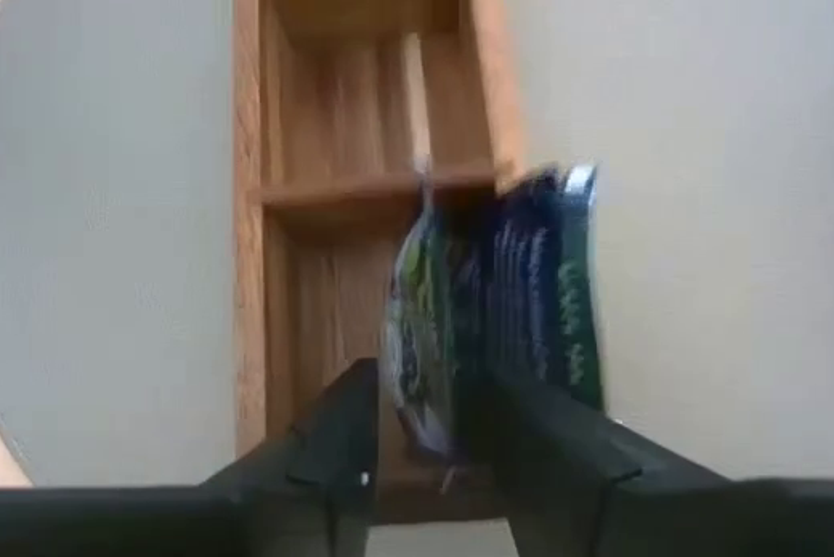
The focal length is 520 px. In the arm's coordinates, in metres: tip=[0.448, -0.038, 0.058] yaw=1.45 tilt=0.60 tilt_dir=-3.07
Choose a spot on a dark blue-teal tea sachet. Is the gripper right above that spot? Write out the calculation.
Dark blue-teal tea sachet: pixel (530, 281)
Spot straight below the gripper: (436, 382)
Offset right in the picture ≈ 0.019 m
Offset up in the picture ≈ 0.019 m
Picture right, in the arm's axes = (cos(yaw), sin(yaw)) = (cos(1.45), sin(1.45)) = (0.121, 0.993)
Picture up, in the arm's axes = (-sin(yaw), cos(yaw)) = (-0.993, 0.121)
Move = offset right × picture right + offset up × picture up = 0.019 × (0.121, 0.993) + 0.019 × (-0.993, 0.121) = (-0.017, 0.021) m
Goal = tip + move = (0.448, -0.038) + (-0.017, 0.021) = (0.431, -0.017) m
Distance to move = √((-0.017)² + 0.021²) = 0.027 m
Lined up (within 0.02 m)? 0.027 ≥ 0.02, so no
